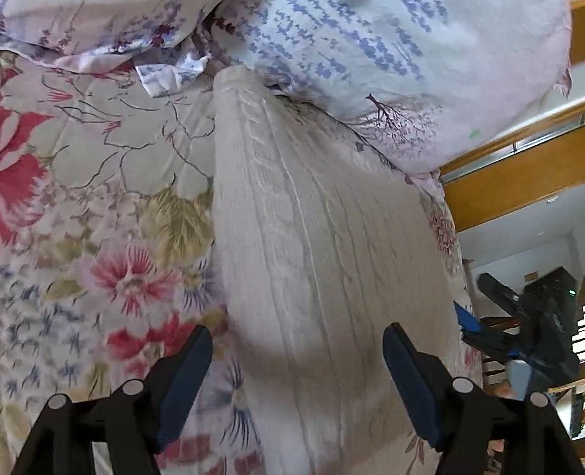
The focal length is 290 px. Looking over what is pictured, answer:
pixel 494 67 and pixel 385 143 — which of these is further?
pixel 385 143

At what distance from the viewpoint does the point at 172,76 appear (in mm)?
149

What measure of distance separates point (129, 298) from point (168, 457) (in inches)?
2.76

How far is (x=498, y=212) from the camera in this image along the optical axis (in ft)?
4.257

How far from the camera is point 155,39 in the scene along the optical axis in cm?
12.8

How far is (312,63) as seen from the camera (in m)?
0.196

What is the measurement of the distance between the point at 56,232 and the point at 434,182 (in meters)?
0.589

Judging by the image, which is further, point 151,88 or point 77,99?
point 151,88

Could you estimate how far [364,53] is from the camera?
19.3cm

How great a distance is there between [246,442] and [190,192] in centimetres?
12.9

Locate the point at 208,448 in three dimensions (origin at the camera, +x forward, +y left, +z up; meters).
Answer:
(0.099, 0.038, -0.093)

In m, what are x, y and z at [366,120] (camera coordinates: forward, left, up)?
(0.276, -0.076, 0.123)

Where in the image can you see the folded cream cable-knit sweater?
(318,279)

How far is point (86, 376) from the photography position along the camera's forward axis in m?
0.077

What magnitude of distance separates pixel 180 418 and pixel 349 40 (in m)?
0.248

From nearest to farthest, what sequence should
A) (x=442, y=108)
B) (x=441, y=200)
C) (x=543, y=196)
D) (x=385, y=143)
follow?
(x=442, y=108) → (x=385, y=143) → (x=441, y=200) → (x=543, y=196)

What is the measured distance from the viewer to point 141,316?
0.105m

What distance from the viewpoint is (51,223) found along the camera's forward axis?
86 mm

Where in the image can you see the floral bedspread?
[42, 213]
